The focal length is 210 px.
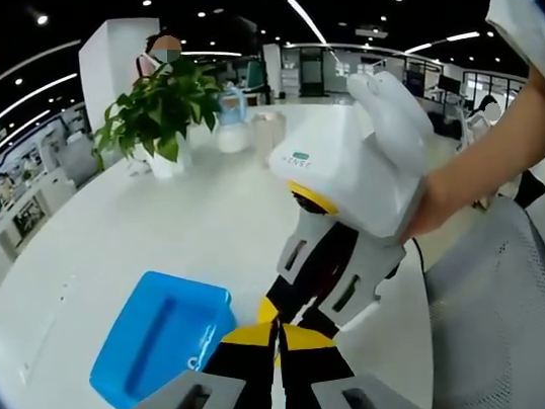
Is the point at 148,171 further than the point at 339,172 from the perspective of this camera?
Yes

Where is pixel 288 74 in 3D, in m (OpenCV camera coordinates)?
(0.399, -3.600, 5.092)

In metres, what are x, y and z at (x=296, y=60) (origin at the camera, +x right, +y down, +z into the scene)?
(0.609, -3.983, 4.870)

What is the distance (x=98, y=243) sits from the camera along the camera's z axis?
36.1 cm

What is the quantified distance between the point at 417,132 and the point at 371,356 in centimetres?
21.8

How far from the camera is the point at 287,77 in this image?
5131mm

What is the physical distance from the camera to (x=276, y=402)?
0.139 m

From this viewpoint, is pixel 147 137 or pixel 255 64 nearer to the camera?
pixel 147 137

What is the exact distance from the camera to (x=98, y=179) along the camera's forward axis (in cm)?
71.7

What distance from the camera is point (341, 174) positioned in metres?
0.079

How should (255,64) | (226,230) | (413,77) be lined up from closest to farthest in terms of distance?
(226,230), (255,64), (413,77)

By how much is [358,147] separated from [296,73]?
6.163 meters

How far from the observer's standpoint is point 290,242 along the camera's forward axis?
0.171 m

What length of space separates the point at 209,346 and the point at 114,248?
1.066 feet

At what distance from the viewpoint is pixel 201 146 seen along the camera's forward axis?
79.0 cm

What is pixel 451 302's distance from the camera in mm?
176

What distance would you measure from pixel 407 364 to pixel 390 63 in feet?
21.478

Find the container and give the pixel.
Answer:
(161,336)
